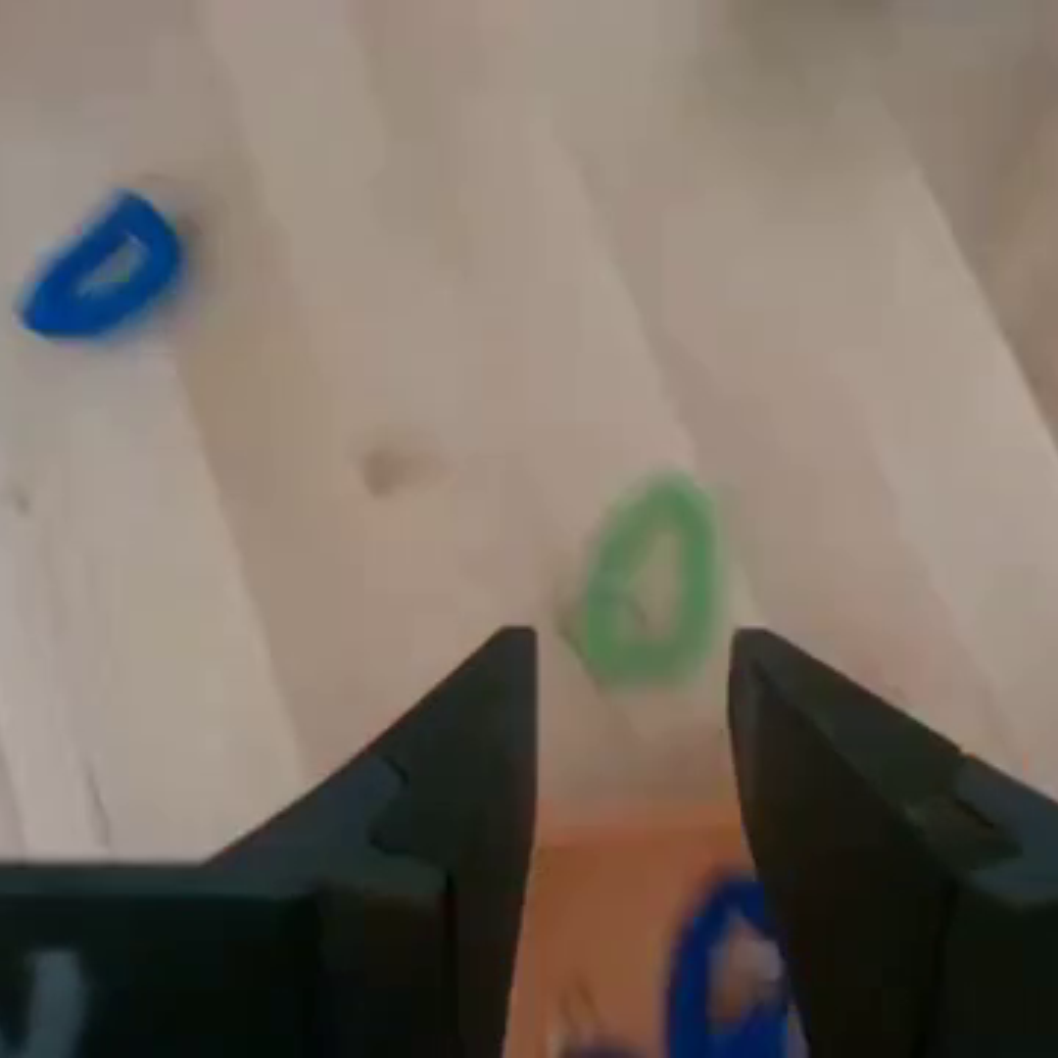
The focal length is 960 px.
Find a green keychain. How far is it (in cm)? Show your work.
Pixel: (648, 577)
Edge pixels: (643, 486), (643, 686)
Apparent span = 686 − 486 = 200 px
True span ≈ 5.7 cm
Distance = focal length × true span / apparent span = 960 × 5.7 / 200 = 27.4 cm
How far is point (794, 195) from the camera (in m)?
0.282
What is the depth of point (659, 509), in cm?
27.8
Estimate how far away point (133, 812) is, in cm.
29.2
